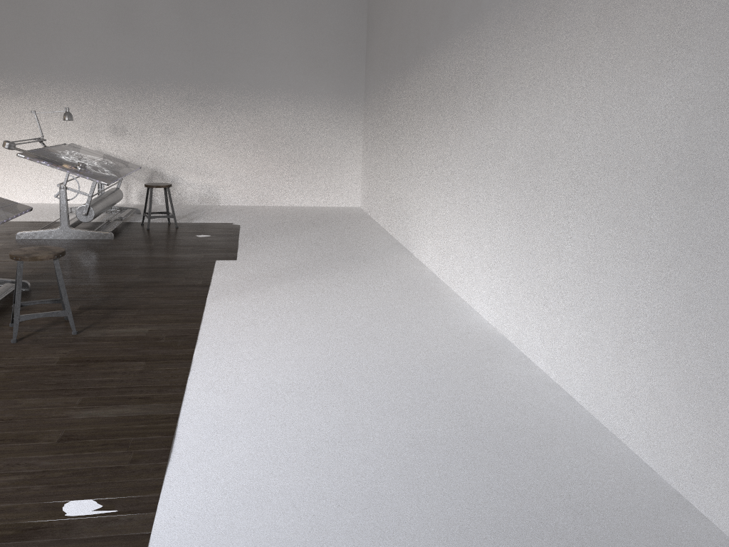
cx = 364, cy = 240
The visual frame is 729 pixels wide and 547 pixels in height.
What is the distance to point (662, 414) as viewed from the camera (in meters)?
2.63

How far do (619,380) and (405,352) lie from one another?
1351 mm

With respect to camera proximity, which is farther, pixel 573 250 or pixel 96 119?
pixel 96 119

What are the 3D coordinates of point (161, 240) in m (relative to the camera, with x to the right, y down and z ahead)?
(-2.22, 0.00, 6.89)

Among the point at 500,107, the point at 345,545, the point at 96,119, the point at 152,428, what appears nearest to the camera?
the point at 345,545

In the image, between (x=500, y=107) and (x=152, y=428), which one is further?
(x=500, y=107)

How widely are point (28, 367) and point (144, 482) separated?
4.71 feet

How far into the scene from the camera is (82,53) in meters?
8.81

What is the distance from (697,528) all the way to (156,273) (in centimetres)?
447

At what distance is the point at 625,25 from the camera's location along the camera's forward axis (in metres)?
2.89

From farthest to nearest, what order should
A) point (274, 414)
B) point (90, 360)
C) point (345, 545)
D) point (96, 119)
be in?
point (96, 119) > point (90, 360) > point (274, 414) > point (345, 545)

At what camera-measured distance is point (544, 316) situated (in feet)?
12.1

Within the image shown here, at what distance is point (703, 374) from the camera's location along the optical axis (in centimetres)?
239

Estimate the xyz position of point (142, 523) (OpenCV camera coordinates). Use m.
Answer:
(-0.78, 0.99, 2.21)

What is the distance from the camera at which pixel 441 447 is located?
280 centimetres

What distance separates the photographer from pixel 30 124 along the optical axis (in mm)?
8883

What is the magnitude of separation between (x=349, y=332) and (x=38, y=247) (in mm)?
2074

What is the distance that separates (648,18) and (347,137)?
7.14m

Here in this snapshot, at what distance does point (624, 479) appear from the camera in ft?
8.53

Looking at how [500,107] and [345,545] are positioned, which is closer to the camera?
[345,545]

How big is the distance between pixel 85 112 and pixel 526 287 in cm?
740

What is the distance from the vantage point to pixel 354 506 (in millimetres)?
2352

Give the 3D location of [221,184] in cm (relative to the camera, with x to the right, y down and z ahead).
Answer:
(-215, -85, 950)
